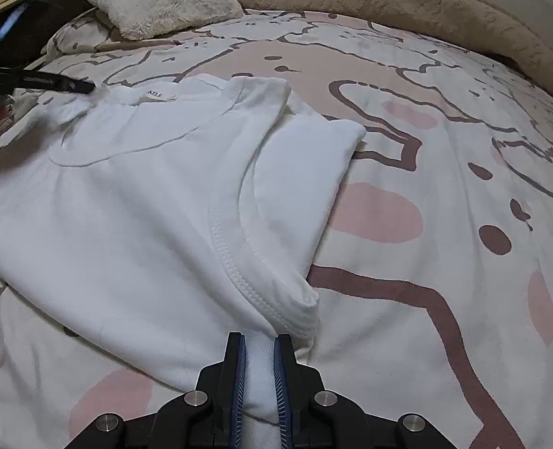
Question: camera to pixel 197,216 longer than camera to pixel 219,98? (yes/no)
Answer: no

Question: I want the one farther from the camera, pixel 404,48 or pixel 196,61. Answer in a sentence.
Answer: Comparing how far pixel 404,48 and pixel 196,61 are from the camera, the farther is pixel 404,48.

Question: closest to cam between pixel 409,225 and pixel 373,58? Answer in a sentence.
Answer: When pixel 409,225 and pixel 373,58 are compared by distance to the camera, the closer is pixel 409,225.

Question: How far is pixel 409,225 from pixel 196,61? Answer in a sentence.
Answer: The real-world distance between pixel 409,225 and pixel 196,61 is approximately 0.401 meters.

Question: How far would I have to move to get from pixel 197,216 to pixel 404,48 in a straight line? Tell me briefly.
Answer: Between pixel 197,216 and pixel 404,48, the distance is 0.605 meters.

Question: Estimate the true distance between pixel 373,58 and pixel 460,345. Tell me briefly.
Answer: As the crow flies, pixel 373,58 to pixel 460,345 is 0.456 meters.

